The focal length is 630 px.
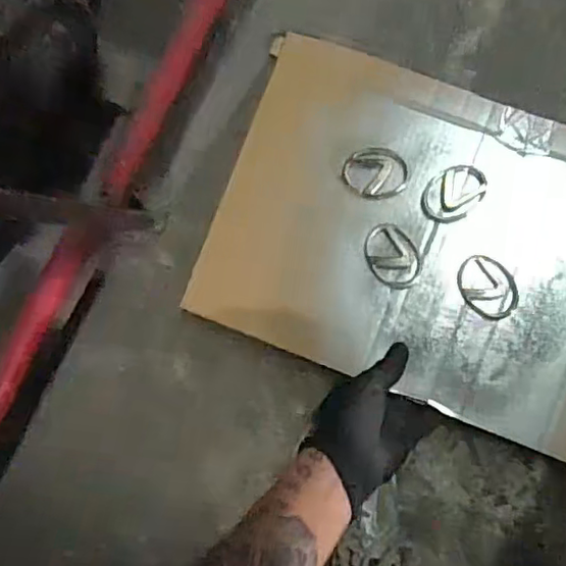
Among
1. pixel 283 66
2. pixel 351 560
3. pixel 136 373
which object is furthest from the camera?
pixel 136 373

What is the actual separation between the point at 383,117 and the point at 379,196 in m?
0.076

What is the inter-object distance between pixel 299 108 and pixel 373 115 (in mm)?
73

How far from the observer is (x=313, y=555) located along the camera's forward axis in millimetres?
457

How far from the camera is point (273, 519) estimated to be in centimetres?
45.6

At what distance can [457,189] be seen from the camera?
57.4cm

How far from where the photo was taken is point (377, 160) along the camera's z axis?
1.937ft

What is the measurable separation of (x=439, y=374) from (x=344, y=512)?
0.165 m

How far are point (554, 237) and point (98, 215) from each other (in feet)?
1.365

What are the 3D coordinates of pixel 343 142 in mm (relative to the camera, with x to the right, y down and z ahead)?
(58, -136, 598)

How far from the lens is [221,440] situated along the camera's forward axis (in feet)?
2.149

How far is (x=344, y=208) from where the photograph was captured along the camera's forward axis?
597mm

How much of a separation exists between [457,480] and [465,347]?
0.473 ft

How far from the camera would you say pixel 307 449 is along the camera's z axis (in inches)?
20.04

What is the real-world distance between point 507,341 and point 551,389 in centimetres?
5.9

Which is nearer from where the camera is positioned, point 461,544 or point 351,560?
point 351,560

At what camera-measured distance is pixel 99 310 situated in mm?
693

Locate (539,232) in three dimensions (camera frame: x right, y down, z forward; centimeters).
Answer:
(23.9, -4.7, 55.8)

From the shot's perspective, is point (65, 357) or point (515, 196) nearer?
point (515, 196)

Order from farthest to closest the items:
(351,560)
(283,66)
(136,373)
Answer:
1. (136,373)
2. (283,66)
3. (351,560)

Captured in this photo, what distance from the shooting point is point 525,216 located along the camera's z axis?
56.0 centimetres

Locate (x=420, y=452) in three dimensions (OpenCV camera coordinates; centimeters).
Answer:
(14.0, 17.1, 62.8)

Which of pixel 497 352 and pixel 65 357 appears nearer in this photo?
pixel 497 352
